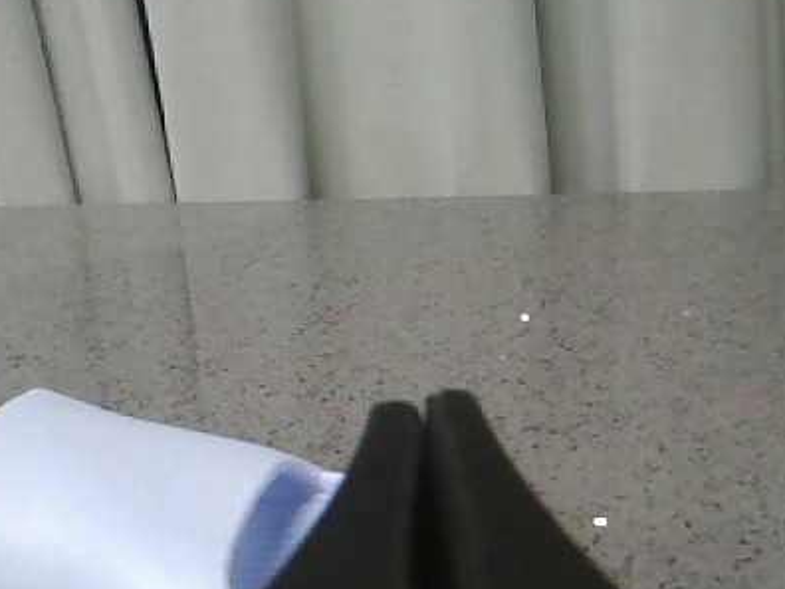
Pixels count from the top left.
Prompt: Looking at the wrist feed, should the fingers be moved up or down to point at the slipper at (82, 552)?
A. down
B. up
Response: A.

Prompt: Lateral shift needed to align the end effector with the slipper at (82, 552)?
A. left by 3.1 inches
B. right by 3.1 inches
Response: A.

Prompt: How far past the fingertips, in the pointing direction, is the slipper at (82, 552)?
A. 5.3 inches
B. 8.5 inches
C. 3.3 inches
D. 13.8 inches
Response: C.

